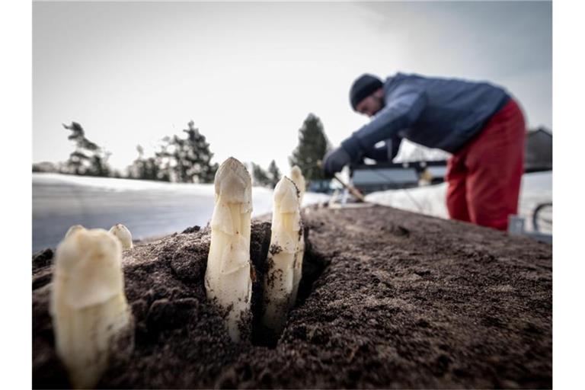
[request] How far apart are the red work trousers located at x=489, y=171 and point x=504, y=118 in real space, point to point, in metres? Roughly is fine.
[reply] 0.32 metres.
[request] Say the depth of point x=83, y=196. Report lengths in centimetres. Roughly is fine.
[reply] 90 centimetres.
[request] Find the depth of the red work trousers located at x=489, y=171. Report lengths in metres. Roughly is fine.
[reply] 1.44 metres.
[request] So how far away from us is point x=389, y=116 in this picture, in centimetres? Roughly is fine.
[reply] 139 centimetres.
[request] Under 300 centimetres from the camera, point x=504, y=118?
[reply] Yes.
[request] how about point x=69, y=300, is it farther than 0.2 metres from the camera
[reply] Yes.
